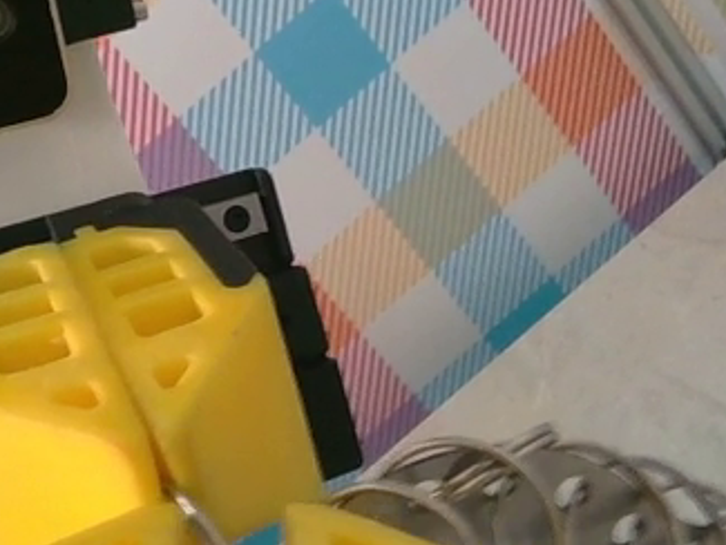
Quick one: depth of pixel <7, 153>? Roughly is fine. Answer: 16 centimeters.
Along the viewing direction, how far away is pixel <155, 32>? Roughly is fine. Answer: 71 centimeters.
Distance from pixel <155, 32> to pixel <398, 211>? Roughly is fine. Answer: 27 centimeters.
Can you tell if pixel <14, 139> is more than 7.2 centimeters away from the camera? Reply YES or NO. Answer: YES.
How far is pixel <398, 211> from me, looking through this camera? Roughly is fine. Answer: 82 centimeters.
What's the distance from my viewpoint to pixel <213, 503>? Roughly is fine. Answer: 10 centimeters.
Range to pixel <624, 244>? Roughly is fine. Answer: 90 centimeters.
what depth is pixel <338, 211> at
Roughly is fine. Answer: 80 centimeters.
